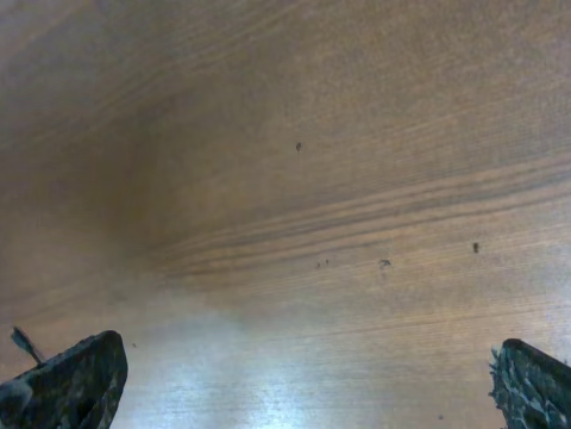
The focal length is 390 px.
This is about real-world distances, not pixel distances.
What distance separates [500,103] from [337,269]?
164 mm

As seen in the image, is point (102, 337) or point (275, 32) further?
point (275, 32)

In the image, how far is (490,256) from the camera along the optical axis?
0.825ft

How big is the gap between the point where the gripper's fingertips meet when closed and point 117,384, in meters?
0.05

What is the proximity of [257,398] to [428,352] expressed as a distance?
0.17 meters

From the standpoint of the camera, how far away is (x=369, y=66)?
0.864 ft

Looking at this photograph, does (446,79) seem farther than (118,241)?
No

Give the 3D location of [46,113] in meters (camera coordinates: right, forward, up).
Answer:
(-0.244, 0.414, 0.103)

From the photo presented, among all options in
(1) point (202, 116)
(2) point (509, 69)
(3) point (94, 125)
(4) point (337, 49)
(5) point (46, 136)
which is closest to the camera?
(2) point (509, 69)

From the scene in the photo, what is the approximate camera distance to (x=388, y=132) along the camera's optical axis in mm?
266

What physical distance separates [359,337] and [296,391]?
3.37 inches

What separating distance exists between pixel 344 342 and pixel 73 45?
37.0 centimetres

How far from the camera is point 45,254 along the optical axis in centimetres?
46.1

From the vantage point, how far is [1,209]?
47.9 cm

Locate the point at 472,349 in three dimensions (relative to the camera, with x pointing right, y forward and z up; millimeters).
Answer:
(136, 269, -98)

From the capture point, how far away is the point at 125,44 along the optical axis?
352 mm

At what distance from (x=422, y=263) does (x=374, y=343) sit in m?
0.08

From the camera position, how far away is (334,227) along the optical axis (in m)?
0.30

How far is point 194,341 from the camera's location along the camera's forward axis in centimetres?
38.7

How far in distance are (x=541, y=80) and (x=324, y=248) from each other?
184mm

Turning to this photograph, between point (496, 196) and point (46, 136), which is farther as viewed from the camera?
point (46, 136)

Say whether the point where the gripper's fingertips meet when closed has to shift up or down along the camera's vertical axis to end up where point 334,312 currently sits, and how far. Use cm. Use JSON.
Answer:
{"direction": "down", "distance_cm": 4.5}

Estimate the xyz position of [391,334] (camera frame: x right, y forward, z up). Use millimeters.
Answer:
(83, 294, -93)

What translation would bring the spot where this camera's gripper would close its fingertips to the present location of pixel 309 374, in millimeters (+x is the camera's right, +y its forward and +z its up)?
(15, 241, -105)

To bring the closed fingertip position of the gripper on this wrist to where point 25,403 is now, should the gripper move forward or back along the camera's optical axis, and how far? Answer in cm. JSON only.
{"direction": "back", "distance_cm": 2.9}

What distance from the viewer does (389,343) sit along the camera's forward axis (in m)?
0.30

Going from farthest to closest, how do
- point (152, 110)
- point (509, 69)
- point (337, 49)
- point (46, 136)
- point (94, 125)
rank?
point (46, 136), point (94, 125), point (152, 110), point (337, 49), point (509, 69)
